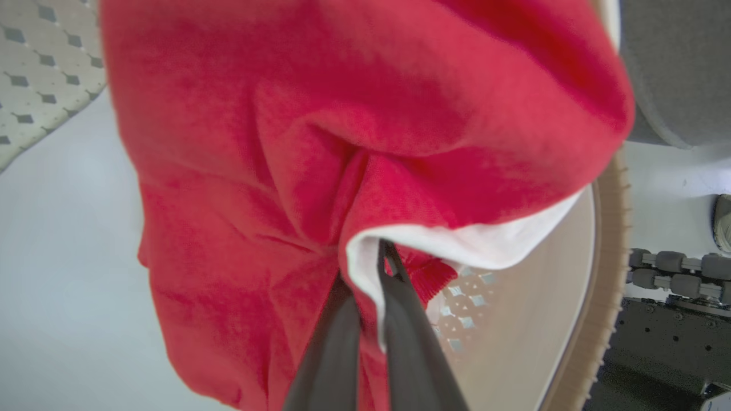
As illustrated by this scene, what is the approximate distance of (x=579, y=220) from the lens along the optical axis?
4.07 inches

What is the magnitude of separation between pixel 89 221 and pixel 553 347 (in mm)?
207

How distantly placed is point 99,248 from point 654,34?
0.325m

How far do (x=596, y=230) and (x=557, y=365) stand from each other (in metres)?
0.051

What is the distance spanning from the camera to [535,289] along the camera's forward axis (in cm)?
11.2

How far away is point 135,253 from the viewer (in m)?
0.134

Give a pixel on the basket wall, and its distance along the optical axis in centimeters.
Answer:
(605, 274), 9.7 centimeters

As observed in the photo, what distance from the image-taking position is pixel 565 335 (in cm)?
10.0

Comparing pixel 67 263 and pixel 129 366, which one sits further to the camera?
pixel 129 366

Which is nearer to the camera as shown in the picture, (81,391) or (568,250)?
(568,250)

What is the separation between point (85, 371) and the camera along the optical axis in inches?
5.35

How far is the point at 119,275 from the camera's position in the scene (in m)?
0.133

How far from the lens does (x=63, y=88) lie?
4.67 inches

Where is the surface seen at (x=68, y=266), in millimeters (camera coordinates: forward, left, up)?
(122, 139, -23)

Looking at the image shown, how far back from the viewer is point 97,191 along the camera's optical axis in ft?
0.417

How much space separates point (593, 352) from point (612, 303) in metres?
0.018

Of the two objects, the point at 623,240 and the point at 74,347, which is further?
the point at 74,347

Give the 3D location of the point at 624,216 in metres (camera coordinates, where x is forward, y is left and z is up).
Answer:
(0.094, -0.090, 0.000)
